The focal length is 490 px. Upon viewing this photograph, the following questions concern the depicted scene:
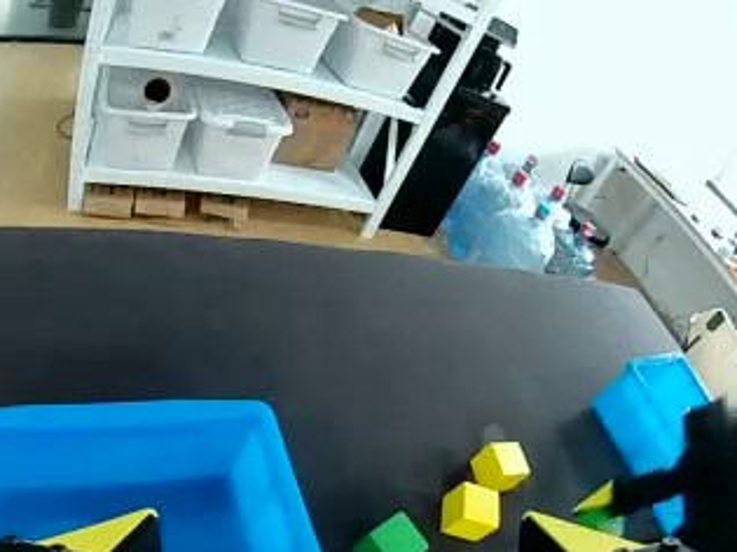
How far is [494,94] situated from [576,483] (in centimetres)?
167.9

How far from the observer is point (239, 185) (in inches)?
62.00

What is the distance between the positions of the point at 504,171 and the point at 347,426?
71.53 inches

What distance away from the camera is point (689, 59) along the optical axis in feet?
8.377

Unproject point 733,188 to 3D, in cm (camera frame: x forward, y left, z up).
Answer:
(299.8, -280.5, 77.6)

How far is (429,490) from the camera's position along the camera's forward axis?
0.331 m

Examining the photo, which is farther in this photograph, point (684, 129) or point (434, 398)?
point (684, 129)

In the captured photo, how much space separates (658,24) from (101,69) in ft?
9.634

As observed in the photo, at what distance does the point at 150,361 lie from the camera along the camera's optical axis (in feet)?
1.017

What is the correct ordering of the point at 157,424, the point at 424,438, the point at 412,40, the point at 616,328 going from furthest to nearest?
1. the point at 412,40
2. the point at 616,328
3. the point at 424,438
4. the point at 157,424

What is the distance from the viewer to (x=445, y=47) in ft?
5.367

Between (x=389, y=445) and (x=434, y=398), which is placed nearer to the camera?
(x=389, y=445)

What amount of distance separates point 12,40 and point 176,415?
123.23 inches

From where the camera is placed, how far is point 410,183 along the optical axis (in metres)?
1.909

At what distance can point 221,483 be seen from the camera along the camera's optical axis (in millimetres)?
265

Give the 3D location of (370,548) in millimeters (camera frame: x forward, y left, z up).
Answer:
(257, -3, -159)

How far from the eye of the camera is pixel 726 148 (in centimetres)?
314.9

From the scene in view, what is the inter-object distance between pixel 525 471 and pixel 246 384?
222 mm

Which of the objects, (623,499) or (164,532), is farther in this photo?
(623,499)

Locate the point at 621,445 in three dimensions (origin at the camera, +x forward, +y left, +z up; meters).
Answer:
(0.460, -0.277, -0.174)

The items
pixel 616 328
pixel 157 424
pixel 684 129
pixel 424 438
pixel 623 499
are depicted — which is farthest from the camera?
pixel 684 129

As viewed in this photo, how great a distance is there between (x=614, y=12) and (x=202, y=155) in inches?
92.76

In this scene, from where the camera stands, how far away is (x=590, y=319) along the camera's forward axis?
67.5 cm
